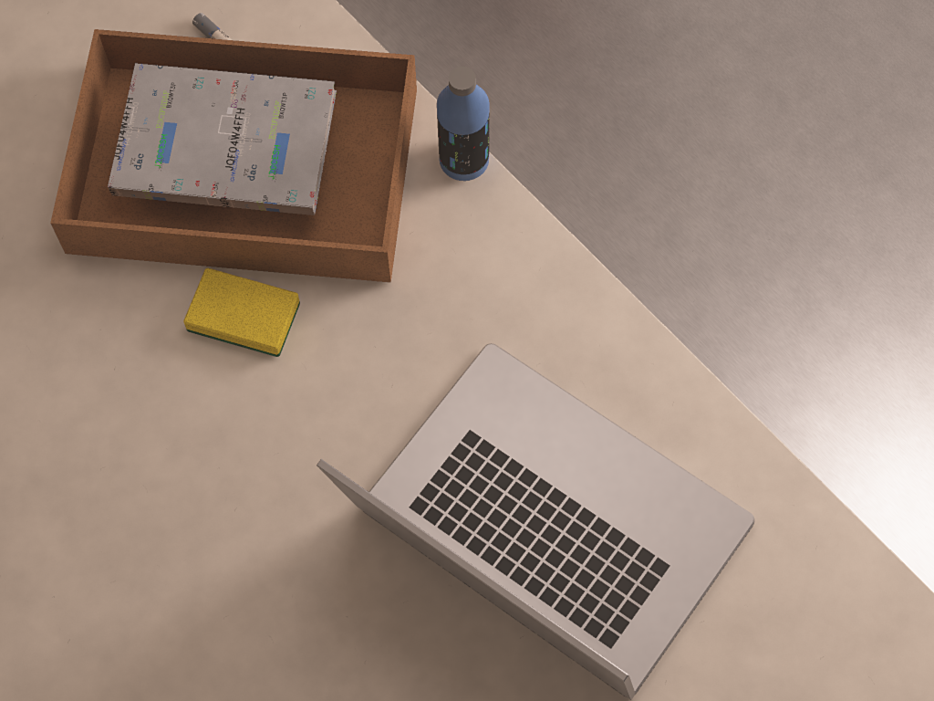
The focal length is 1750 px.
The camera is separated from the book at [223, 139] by 2.0 m.
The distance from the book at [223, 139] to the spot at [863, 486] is 1.4 m.
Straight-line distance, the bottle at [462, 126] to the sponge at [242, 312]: 0.3 m.
